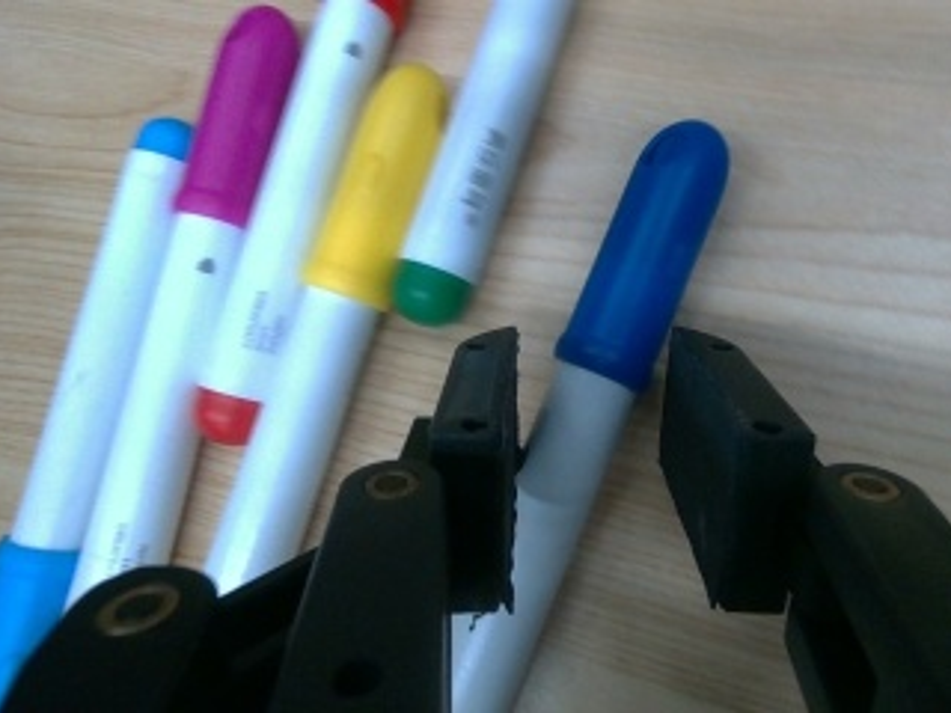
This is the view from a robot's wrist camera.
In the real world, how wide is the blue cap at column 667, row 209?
1.5 centimetres
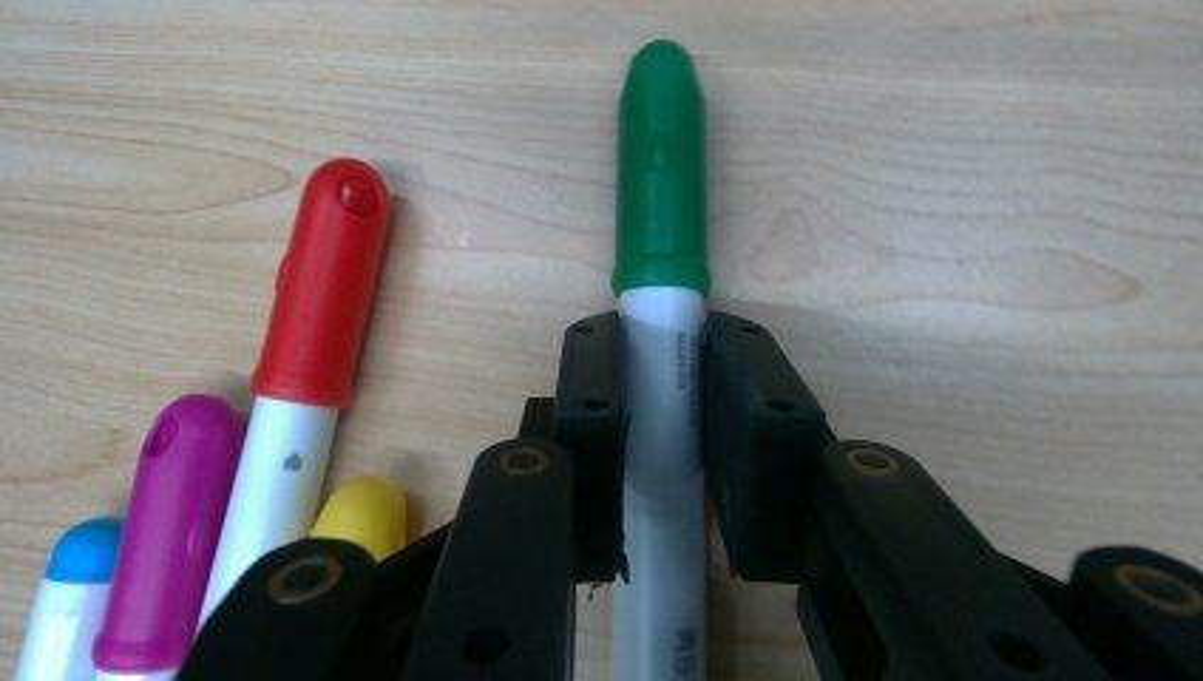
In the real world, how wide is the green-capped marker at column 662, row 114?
1.3 centimetres
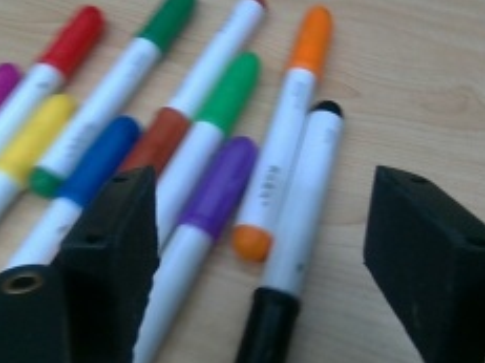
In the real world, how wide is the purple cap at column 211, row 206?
1.6 centimetres
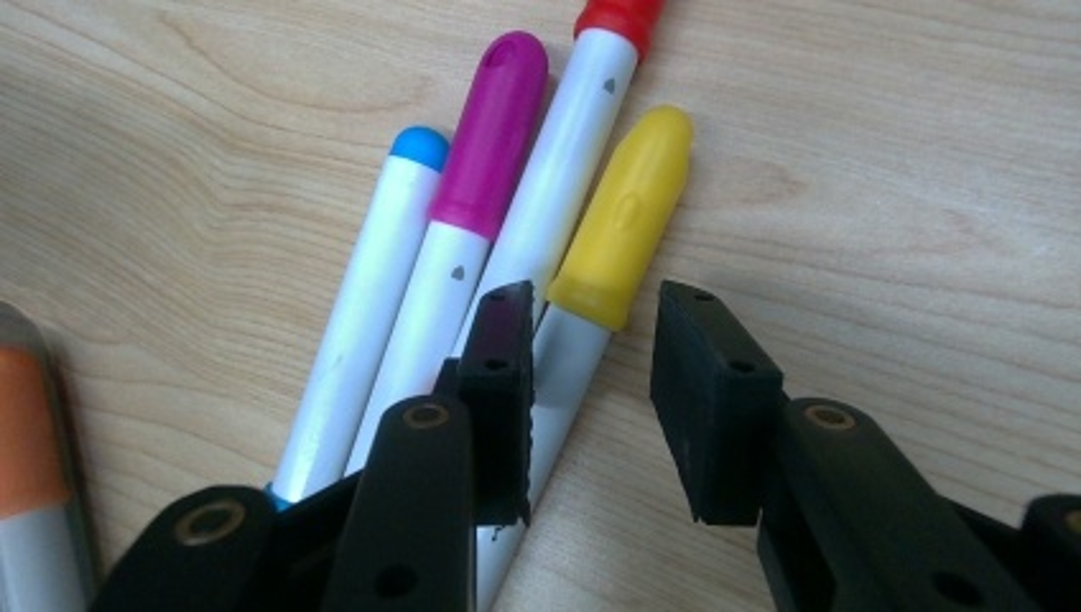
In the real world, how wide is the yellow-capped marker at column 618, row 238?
1.6 centimetres
